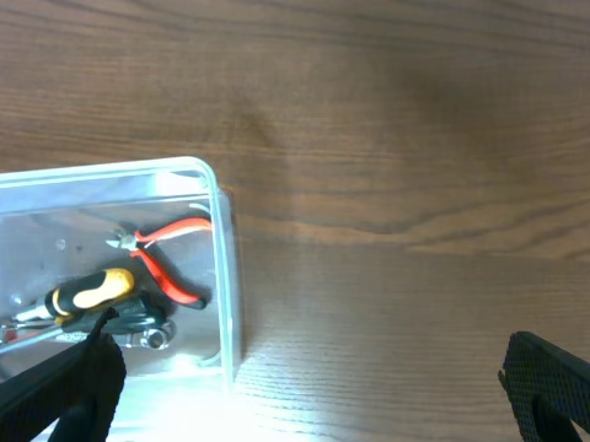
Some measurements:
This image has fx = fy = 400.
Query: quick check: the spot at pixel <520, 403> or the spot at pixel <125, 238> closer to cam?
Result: spot at pixel <520, 403>
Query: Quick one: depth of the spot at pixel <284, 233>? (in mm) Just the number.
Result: 368
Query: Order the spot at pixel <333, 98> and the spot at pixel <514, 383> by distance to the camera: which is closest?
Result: spot at pixel <514, 383>
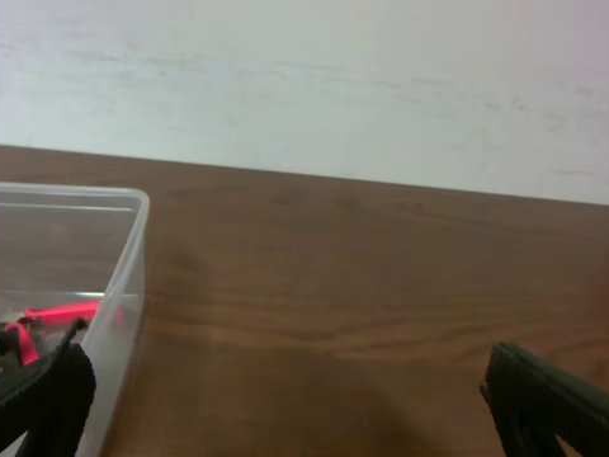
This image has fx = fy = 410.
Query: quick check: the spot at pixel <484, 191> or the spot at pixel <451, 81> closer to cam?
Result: spot at pixel <451, 81>
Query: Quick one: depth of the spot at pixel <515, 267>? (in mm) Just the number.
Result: 470
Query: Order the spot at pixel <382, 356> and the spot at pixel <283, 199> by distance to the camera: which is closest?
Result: spot at pixel <382, 356>
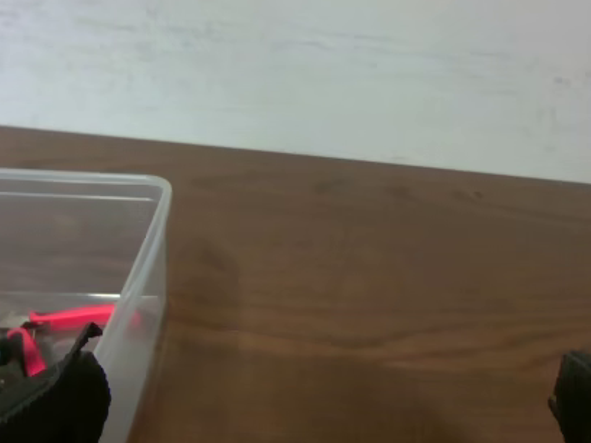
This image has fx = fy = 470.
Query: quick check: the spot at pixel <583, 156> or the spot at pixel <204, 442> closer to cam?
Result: spot at pixel <204, 442>
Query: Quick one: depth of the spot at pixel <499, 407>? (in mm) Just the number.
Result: 293
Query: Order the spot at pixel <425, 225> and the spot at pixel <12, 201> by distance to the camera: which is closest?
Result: spot at pixel <12, 201>
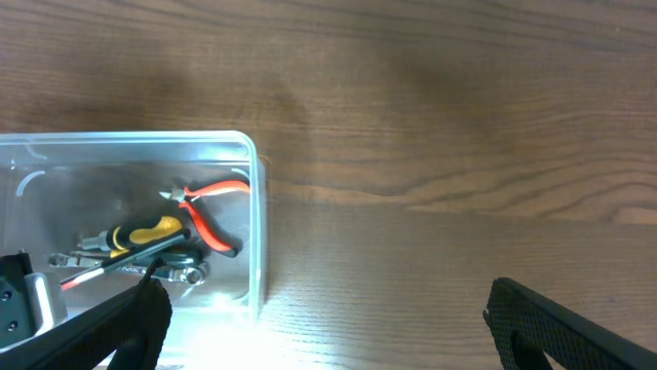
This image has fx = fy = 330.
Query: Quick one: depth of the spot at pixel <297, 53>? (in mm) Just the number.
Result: 382
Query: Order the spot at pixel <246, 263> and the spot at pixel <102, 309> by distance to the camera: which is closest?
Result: spot at pixel <102, 309>
